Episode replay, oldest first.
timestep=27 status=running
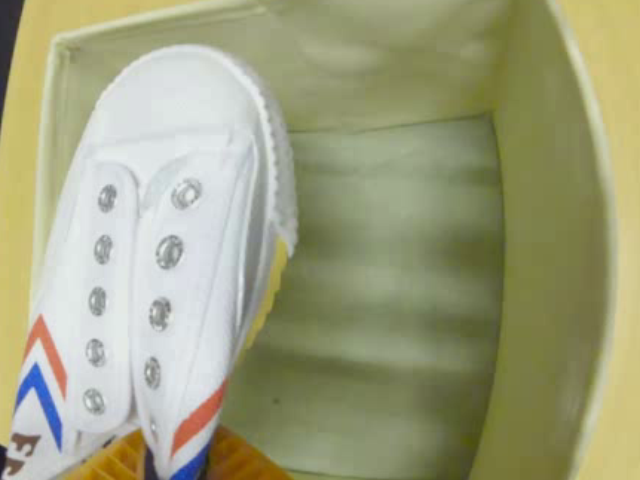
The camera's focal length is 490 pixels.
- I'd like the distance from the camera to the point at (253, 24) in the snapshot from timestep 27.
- It's 17 centimeters away.
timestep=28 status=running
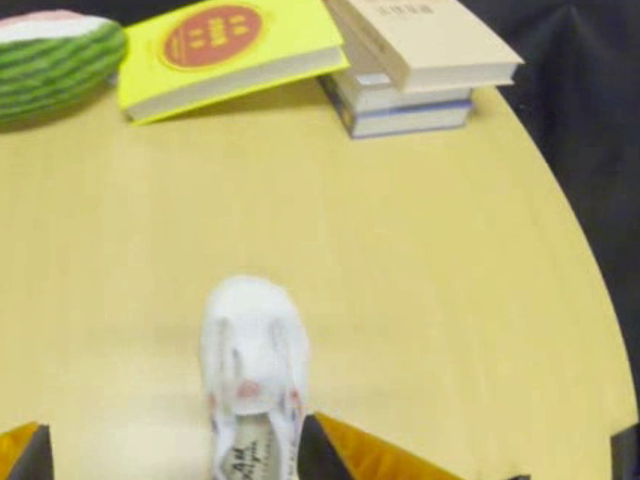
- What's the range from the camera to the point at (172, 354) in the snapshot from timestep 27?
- The depth is 11 centimeters.
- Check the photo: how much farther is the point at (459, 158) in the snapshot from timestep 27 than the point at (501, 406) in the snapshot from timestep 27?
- The point at (459, 158) in the snapshot from timestep 27 is farther by 5 centimeters.
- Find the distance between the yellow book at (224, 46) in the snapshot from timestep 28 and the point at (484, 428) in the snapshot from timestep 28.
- They're about 53 centimeters apart.
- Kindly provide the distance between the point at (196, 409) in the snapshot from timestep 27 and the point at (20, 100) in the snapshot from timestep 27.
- It comes to 46 centimeters.
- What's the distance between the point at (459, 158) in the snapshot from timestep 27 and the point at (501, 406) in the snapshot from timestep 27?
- About 17 centimeters apart.
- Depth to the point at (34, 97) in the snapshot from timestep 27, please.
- Roughly 41 centimeters from the viewpoint.
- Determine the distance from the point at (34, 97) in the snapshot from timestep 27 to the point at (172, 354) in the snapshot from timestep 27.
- Best guess: 43 centimeters.
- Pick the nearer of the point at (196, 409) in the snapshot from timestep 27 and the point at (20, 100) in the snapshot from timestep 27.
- That would be the point at (196, 409) in the snapshot from timestep 27.
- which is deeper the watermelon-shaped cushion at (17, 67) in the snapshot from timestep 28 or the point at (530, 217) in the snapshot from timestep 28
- The point at (530, 217) in the snapshot from timestep 28 is further.
